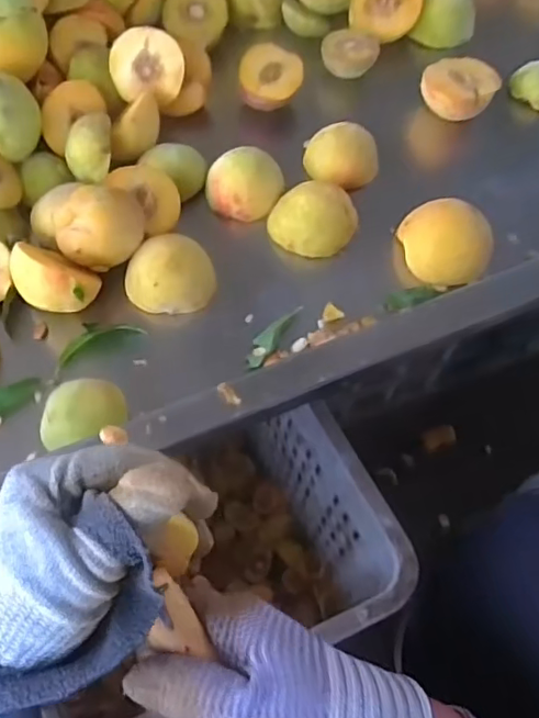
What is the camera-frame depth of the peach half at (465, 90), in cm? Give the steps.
Edges: (419, 87), (501, 87)
Real size parallel to the image plane ≈ 7.2 cm
Apparent size = 501 - 419 = 82 px
Focal length ≈ 630 px
Depth = focal length * real size / apparent size = 630 * 7.2 / 82 = 55.3 cm
